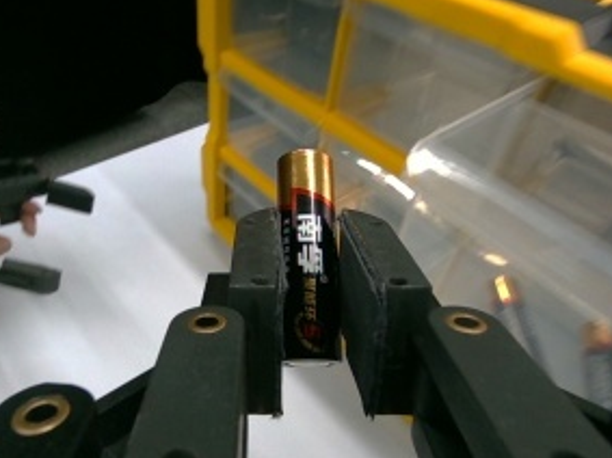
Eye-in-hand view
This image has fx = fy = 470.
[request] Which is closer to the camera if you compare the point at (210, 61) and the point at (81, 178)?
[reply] the point at (210, 61)
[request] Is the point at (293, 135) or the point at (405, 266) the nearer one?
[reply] the point at (405, 266)
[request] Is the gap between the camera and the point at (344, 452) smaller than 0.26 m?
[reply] nope
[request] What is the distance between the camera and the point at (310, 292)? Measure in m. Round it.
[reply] 0.09 m
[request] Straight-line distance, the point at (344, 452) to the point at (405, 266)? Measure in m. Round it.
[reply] 0.34 m
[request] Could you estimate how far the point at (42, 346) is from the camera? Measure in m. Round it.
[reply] 0.40 m
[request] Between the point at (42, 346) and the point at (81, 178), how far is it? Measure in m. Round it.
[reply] 0.24 m
